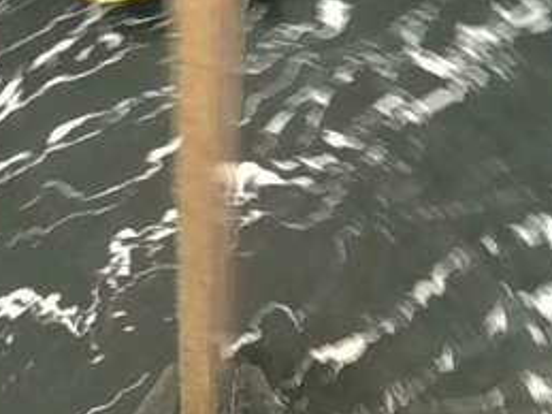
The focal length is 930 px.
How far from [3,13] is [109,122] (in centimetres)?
14.6

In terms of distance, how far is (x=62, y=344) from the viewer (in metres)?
0.510

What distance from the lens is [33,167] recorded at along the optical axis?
58.6cm

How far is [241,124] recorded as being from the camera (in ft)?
1.878

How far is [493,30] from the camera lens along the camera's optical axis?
576mm

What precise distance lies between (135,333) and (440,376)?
0.547ft

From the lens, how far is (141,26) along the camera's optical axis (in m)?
0.637

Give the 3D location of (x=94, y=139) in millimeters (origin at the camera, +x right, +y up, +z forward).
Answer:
(-115, 42, 588)

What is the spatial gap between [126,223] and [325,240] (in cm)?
12.0

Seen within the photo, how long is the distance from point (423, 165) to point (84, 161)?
0.210 m

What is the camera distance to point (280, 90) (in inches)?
22.88

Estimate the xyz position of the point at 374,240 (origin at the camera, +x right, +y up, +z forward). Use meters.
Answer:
(0.053, -0.019, 0.510)

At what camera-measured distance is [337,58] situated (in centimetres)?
58.7

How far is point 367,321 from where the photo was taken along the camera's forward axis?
483 mm

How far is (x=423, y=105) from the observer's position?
0.554 metres

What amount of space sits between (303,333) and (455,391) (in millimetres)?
84

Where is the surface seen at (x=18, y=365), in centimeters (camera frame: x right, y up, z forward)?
(-14.4, -8.9, 50.7)

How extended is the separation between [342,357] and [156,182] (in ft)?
0.540
